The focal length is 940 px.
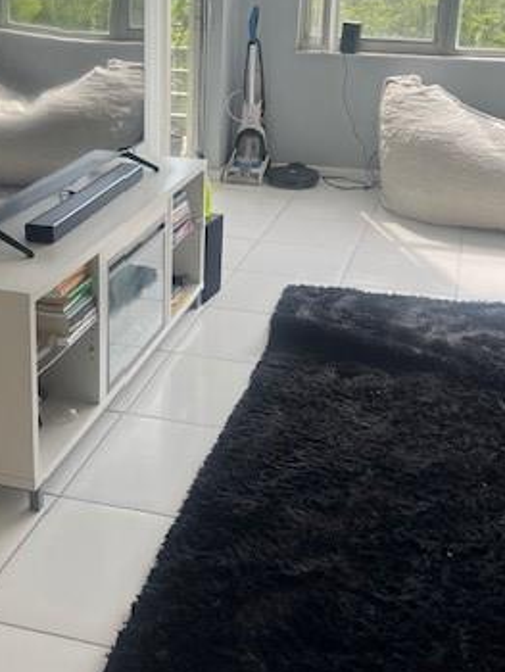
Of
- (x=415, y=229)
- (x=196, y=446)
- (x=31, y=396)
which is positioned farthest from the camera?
(x=415, y=229)

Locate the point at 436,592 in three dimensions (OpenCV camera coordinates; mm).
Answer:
(361, 501, 1928)

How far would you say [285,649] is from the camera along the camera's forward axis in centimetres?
176

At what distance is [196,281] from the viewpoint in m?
3.27

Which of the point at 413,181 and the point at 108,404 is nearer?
the point at 108,404

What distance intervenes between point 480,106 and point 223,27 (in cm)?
142

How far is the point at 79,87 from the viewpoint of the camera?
2.56m

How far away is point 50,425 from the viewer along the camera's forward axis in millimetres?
2345

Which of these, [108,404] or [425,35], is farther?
[425,35]

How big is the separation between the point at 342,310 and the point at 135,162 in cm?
88

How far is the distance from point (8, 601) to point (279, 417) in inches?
36.7

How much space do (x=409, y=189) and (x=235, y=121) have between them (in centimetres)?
129

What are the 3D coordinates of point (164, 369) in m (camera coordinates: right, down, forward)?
(-0.27, 0.10, 2.90)

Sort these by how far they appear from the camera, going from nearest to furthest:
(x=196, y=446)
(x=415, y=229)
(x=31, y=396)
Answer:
(x=31, y=396) < (x=196, y=446) < (x=415, y=229)

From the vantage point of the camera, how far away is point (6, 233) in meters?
2.27

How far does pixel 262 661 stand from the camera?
68.1 inches

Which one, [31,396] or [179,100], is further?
[179,100]

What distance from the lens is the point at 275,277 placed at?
145 inches

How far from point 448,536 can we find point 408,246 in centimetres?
220

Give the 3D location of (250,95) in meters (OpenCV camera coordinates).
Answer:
(-0.01, -1.34, 5.14)

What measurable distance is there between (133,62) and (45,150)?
2.13 feet

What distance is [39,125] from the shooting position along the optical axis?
2336 mm

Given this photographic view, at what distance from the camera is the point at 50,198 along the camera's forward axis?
2.51m
